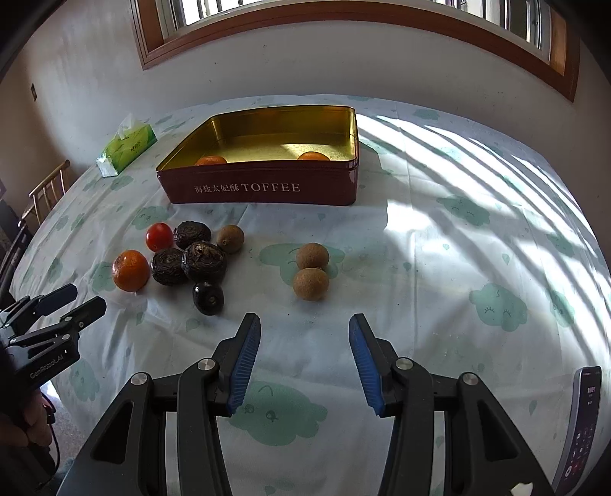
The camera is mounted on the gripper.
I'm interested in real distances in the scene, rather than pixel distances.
Straight-line distance, pixel (259, 110) to pixel (363, 145)?
about 0.173 m
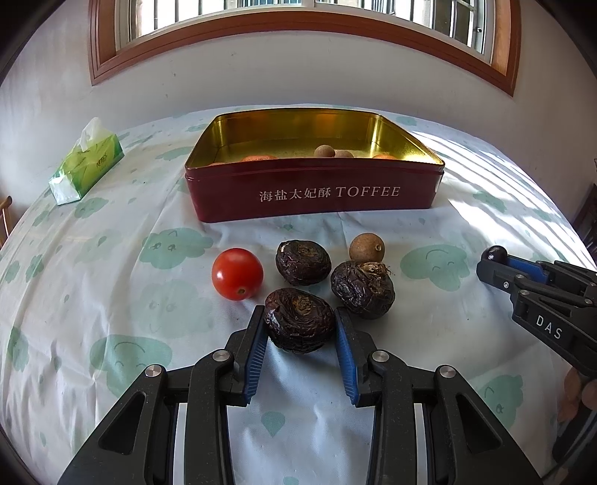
Straight-line distance, pixel (125, 326) to pixel (427, 123)?
about 0.679 m
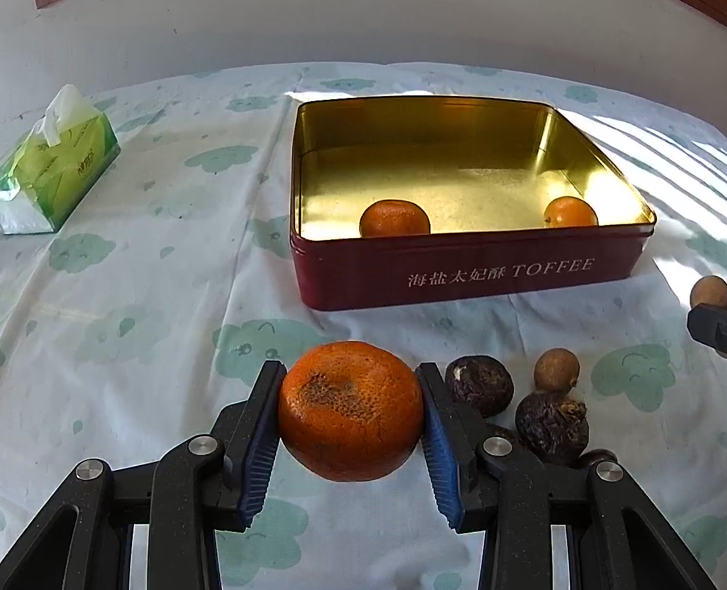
Straight-line distance, pixel (260, 60) to pixel (200, 237)?
about 0.511 m
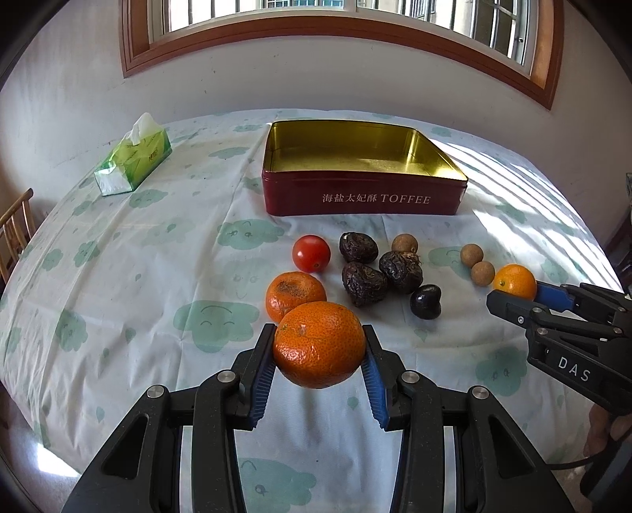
Straight-line distance, pixel (168, 171) to pixel (439, 419)?
about 0.440 m
